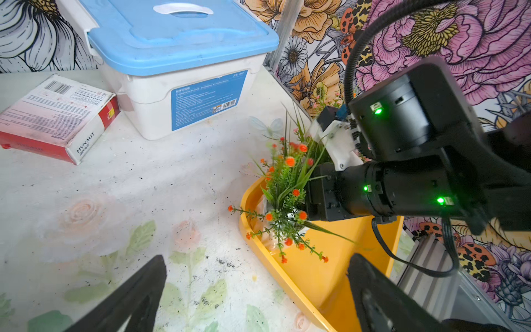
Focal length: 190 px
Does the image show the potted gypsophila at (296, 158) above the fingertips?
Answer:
yes
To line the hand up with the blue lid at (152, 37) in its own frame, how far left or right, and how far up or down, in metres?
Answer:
left by 0.150 / up by 0.114
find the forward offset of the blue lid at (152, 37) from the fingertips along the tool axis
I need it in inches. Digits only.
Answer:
9.5
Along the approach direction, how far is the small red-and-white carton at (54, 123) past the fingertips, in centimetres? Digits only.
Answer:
21.9
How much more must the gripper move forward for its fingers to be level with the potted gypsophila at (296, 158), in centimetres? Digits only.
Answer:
13.5
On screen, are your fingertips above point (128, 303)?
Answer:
yes
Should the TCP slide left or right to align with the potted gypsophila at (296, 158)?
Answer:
right
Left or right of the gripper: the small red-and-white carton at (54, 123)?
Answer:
left
